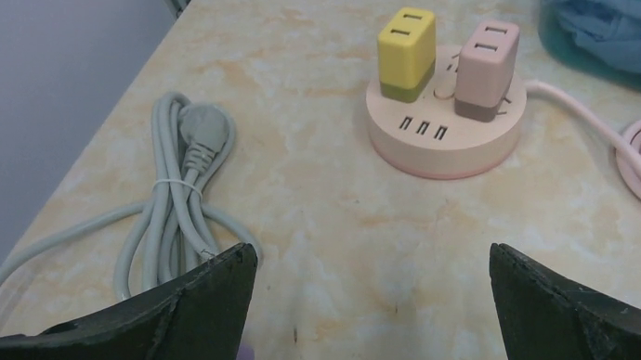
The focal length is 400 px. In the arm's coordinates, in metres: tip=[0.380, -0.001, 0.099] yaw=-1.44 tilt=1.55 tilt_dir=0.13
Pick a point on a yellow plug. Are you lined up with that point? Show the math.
Yellow plug: pixel (406, 37)
Where the gripper would land, going straight down: (386, 332)
Error right in the picture ~ 0.021 m
Error up in the picture ~ 0.147 m
Picture right, in the arm's axes = (cos(yaw), sin(yaw)) = (cos(-1.44), sin(-1.44)) = (0.130, -0.991)
Picture up, in the arm's axes = (-sin(yaw), cos(yaw)) = (0.991, 0.130)
Move = error right * picture right + error up * picture up = 0.021 * (0.130, -0.991) + 0.147 * (0.991, 0.130) = (0.148, -0.002) m
Target = tip + move = (0.380, -0.001) + (0.148, -0.002) = (0.528, -0.003) m
Length of the move = sqrt(0.148**2 + (-0.002)**2) = 0.148 m
Lined up (within 0.02 m)? 0.148 >= 0.02, so no
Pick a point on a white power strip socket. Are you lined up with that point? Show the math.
White power strip socket: pixel (438, 145)
Where the gripper would land, going straight down: (386, 332)
Error right in the picture ~ 0.038 m
Error up in the picture ~ 0.103 m
Picture right, in the arm's axes = (cos(yaw), sin(yaw)) = (cos(-1.44), sin(-1.44)) = (0.130, -0.991)
Picture up, in the arm's axes = (-sin(yaw), cos(yaw)) = (0.991, 0.130)
Move = error right * picture right + error up * picture up = 0.038 * (0.130, -0.991) + 0.103 * (0.991, 0.130) = (0.107, -0.024) m
Target = tip + move = (0.380, -0.001) + (0.107, -0.024) = (0.487, -0.025) m
Length of the move = sqrt(0.107**2 + (-0.024)**2) = 0.110 m
Lined up (within 0.02 m)? 0.110 >= 0.02, so no
